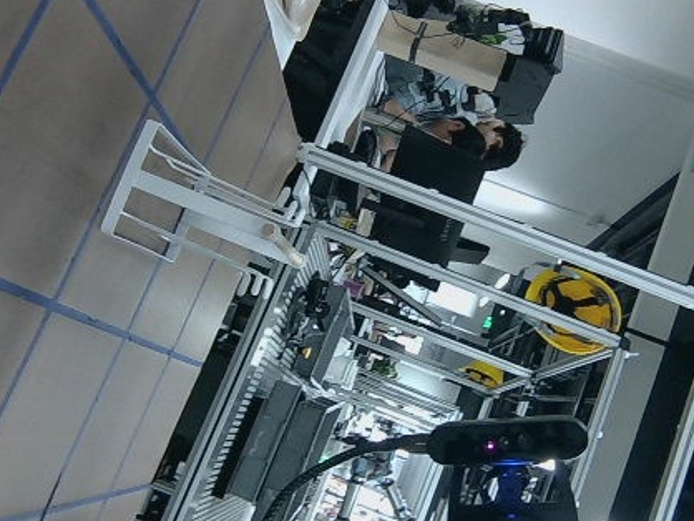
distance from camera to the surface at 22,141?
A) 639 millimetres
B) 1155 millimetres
A
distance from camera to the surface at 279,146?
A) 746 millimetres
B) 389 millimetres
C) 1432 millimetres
C
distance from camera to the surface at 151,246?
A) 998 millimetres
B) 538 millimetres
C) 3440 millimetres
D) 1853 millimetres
A
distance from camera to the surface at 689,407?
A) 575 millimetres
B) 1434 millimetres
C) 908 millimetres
B
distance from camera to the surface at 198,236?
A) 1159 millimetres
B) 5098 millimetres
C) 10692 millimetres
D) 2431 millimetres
A
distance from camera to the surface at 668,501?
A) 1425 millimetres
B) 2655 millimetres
A
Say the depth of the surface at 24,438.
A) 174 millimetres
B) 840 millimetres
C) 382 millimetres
B
